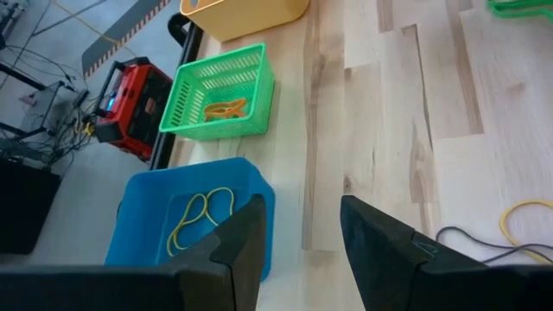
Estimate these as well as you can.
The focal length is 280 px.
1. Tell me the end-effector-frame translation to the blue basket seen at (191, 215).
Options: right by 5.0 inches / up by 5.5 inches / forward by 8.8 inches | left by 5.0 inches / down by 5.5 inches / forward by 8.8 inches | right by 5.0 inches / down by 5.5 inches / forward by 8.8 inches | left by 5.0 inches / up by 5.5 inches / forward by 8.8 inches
left by 5.0 inches / down by 5.5 inches / forward by 8.8 inches
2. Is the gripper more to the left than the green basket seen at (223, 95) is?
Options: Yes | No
No
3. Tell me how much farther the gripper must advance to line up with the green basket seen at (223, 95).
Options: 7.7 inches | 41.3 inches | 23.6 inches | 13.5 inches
13.5 inches
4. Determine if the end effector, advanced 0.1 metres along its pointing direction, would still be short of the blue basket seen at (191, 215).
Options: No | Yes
Yes
